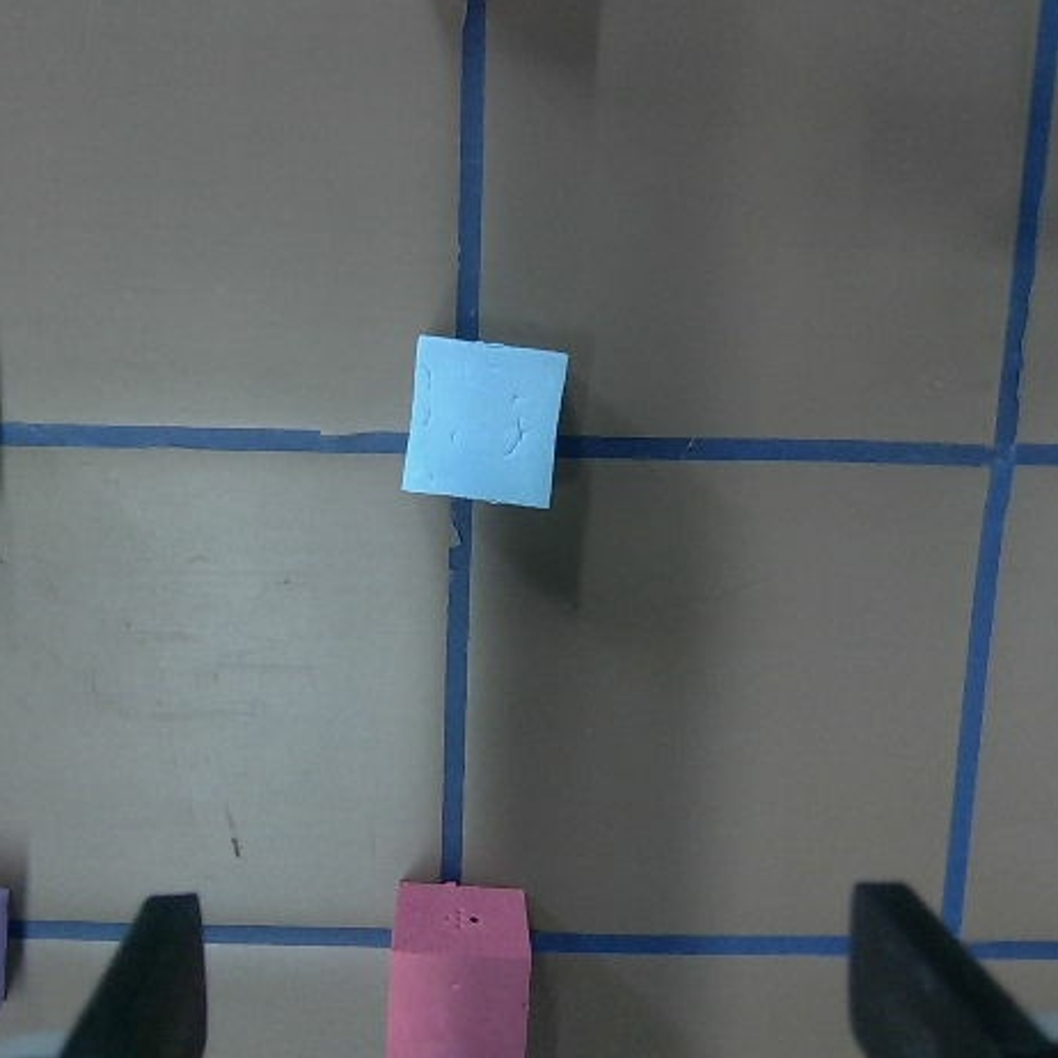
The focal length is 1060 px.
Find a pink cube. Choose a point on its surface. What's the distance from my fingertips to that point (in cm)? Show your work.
Where the fingertips would meet: pixel (519, 911), depth ≈ 16.0 cm
Pink cube: pixel (463, 944), depth ≈ 45.5 cm
Ahead = object depth - fingertip depth = 45.5 - 16.0 = 29.5 cm
Right of the fingertips ≈ -0.1 cm
Down from the fingertips ≈ 12.0 cm
Distance = √(ahead² + right² + down²) = √(29.5² + (-0.1)² + 12.0²) = 31.8 cm
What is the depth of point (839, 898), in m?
0.505
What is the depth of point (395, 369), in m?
0.467
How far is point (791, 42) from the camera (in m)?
0.444
